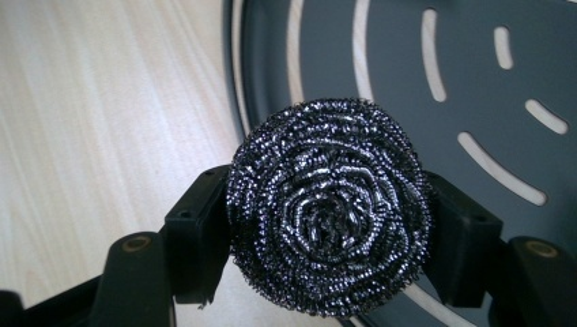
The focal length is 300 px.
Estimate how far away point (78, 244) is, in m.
0.189
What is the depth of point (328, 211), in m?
0.062
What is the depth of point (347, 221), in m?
0.062
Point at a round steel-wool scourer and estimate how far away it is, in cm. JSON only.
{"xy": [330, 191], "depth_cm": 6.2}
